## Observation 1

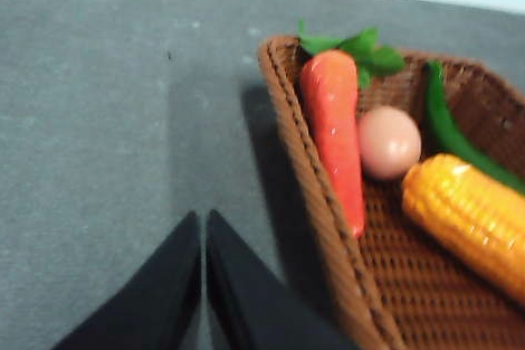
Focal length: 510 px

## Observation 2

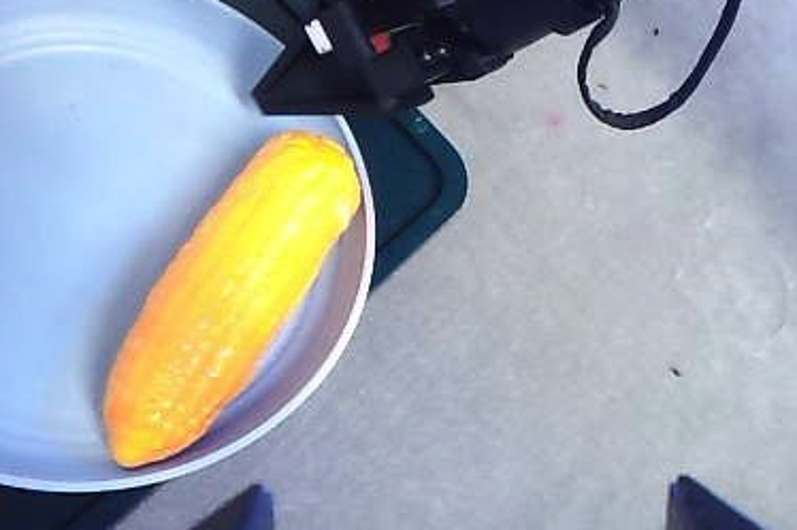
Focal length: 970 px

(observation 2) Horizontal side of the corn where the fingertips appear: right
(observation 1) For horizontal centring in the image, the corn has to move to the left.
